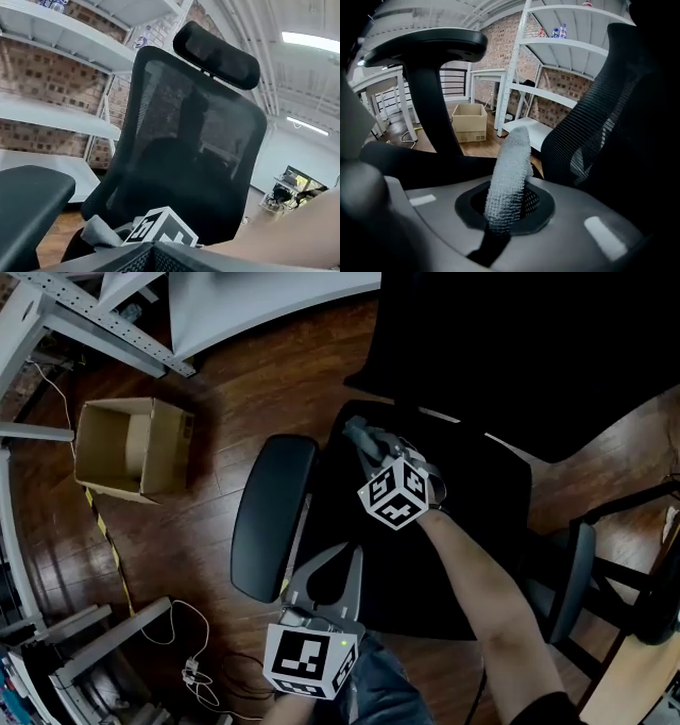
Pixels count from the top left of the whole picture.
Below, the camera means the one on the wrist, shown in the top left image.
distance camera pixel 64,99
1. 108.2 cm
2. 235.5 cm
1.
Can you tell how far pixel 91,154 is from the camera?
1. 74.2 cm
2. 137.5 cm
2.
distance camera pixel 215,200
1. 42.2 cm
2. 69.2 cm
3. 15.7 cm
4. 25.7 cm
1.
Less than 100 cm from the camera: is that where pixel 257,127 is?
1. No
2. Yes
2.
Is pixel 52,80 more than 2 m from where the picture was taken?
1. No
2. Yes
1.
